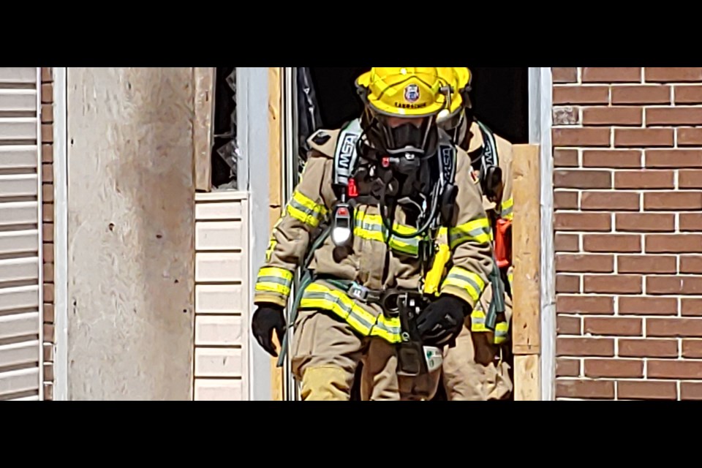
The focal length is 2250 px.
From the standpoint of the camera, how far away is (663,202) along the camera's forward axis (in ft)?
26.3

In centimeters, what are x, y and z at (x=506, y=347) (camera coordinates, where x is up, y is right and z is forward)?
(-42, 57, 824)

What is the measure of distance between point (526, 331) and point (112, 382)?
1567mm

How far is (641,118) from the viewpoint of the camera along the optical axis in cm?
802

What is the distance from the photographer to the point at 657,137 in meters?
8.01

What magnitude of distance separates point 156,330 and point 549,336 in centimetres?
146

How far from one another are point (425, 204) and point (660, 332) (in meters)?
1.01

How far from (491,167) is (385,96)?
0.55 metres

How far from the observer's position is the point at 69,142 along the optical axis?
8.37 m

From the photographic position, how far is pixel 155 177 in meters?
8.37

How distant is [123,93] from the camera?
8.37 meters

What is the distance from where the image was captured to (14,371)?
842 centimetres

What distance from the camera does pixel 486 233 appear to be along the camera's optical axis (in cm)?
793

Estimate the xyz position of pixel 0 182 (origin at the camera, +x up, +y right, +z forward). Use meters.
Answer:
(0.19, -1.28, 8.24)

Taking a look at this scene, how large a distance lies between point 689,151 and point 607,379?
0.88 m

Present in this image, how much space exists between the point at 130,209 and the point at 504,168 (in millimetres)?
1405

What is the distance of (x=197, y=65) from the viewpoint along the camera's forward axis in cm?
831

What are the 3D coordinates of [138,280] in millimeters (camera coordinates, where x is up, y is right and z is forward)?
(-173, -792, 8406)
